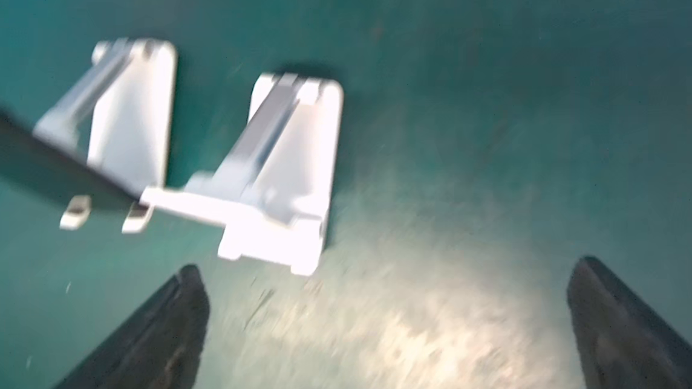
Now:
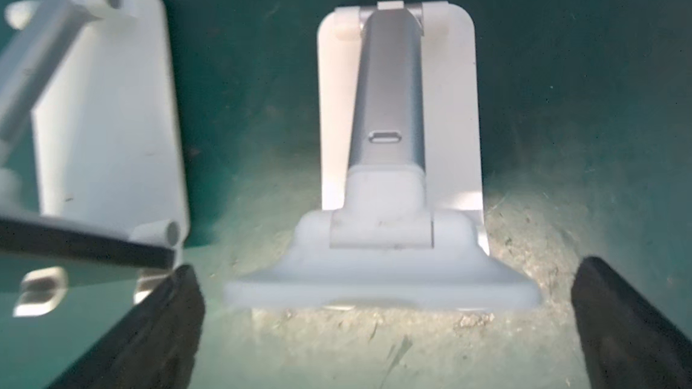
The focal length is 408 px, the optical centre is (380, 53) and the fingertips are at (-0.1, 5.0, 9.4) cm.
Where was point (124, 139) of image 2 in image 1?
[138, 133]
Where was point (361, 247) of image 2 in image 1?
[213, 193]
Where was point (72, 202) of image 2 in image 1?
[103, 163]
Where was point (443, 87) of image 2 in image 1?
[318, 132]
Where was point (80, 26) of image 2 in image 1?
[128, 63]
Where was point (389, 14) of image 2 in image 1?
[284, 84]
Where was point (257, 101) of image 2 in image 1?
[216, 123]
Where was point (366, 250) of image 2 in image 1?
[209, 196]
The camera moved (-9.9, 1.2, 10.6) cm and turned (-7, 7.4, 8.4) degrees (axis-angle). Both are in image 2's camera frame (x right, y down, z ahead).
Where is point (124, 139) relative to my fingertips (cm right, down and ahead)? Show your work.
In image 1: (138, 133)
Lens distortion: small
Corrected for the turn = (138, 133) rotated by (7, -7.4, -8.4) degrees = (79, 128)
Parallax in x = 79 - 124 = -45 px
Pixels from centre = 79 - 380 = -301 px
Depth = (focal length · move right - pixels from centre · move ahead) / parallax = (408 · (-9.9) - (-301) · 10.6) / (-45) = (-4039.2 - (-3190.6)) / (-45) = -848.6 / (-45) = 18.9 cm
Right of the camera ≈ -11.9 cm
Down from the camera ≈ 3.8 cm
Offset = (right, down, depth) - fingertips = (-11.9, 3.8, 18.9) - (-0.1, 5.0, 9.4) = (-11.8, -1.2, 9.5) cm
Between the fingers? no
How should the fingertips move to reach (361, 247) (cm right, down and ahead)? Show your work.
In image 1: (213, 193)
Lens distortion: small
Corrected for the turn = (213, 193) rotated by (7, -7.4, -8.4) degrees = (176, 173)
Parallax in x = 176 - 361 = -185 px
Pixels from centre = 176 - 380 = -204 px
Depth = (focal length · move right - pixels from centre · move ahead) / parallax = (408 · (-9.9) - (-204) · 10.6) / (-185) = (-4039.2 - (-2162.4)) / (-185) = -1876.8 / (-185) = 10.1 cm
Right of the camera ≈ -0.5 cm
Down from the camera ≈ 4.6 cm
Offset = (right, down, depth) - fingertips = (-0.5, 4.6, 10.1) - (-0.1, 5.0, 9.4) = (-0.4, -0.4, 0.7) cm
Between the fingers? maybe
